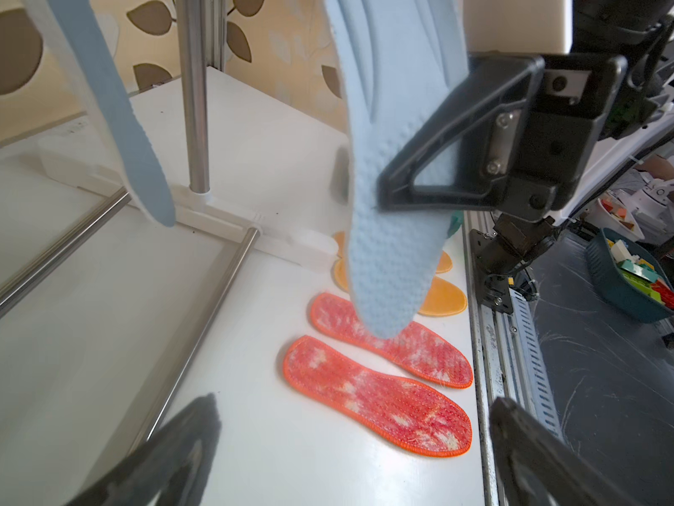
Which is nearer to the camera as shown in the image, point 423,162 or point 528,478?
point 528,478

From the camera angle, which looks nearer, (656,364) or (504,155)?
(504,155)

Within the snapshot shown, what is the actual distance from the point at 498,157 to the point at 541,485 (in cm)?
12.4

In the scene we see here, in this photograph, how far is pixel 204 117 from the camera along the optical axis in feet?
1.023

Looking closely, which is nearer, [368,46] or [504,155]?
[368,46]

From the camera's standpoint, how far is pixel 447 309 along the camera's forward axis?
451 mm

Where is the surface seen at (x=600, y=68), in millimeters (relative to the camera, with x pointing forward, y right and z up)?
(114, 114, 74)

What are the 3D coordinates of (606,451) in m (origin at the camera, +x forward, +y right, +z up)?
(0.374, 0.381, -0.262)

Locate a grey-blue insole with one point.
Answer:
[388,244]

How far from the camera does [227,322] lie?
1.110 feet

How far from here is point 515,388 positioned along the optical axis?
0.398 m

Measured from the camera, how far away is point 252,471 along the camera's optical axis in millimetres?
261

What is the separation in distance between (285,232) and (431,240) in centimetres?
26.5

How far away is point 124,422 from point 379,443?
0.794 feet

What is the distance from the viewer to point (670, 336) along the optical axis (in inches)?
22.78

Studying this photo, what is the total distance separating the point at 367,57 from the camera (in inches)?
4.03

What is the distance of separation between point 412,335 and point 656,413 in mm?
468

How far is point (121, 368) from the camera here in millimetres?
282
